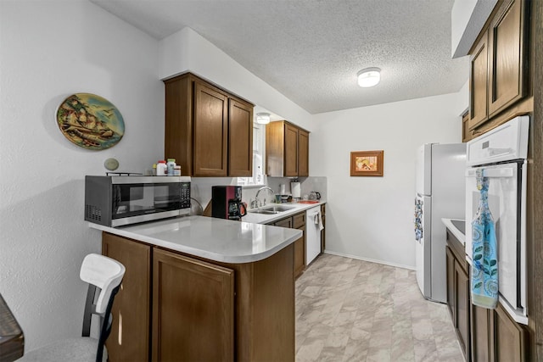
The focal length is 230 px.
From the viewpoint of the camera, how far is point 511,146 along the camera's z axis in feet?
2.70

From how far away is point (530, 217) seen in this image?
29.7 inches

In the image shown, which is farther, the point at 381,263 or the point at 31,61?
the point at 381,263

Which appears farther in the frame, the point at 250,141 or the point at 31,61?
the point at 250,141

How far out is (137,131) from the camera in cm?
188

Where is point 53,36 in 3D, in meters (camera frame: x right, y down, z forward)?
(-1.35, -0.89, 1.44)

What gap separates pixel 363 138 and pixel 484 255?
10.0 feet

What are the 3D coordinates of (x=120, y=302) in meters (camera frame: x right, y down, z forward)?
(-0.98, 0.79, 1.52)

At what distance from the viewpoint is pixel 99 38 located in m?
1.65

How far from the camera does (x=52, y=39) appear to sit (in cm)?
143

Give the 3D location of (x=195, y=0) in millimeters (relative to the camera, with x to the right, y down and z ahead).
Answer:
(-511, -1215, 1563)

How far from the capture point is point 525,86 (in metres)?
0.82

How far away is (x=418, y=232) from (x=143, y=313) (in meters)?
2.80

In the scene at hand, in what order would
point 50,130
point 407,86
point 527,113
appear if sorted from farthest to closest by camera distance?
point 407,86, point 50,130, point 527,113

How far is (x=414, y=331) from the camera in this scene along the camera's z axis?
2.01 metres

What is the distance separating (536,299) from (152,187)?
1943 millimetres

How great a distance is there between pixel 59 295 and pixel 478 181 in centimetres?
243

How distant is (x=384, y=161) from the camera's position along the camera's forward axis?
11.8ft

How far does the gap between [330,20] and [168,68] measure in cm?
135

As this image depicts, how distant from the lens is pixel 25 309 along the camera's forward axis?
4.44 feet

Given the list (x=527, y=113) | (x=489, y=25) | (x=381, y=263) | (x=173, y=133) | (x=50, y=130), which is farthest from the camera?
(x=381, y=263)

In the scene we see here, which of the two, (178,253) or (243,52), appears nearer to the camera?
(178,253)

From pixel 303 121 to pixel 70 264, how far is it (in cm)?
336
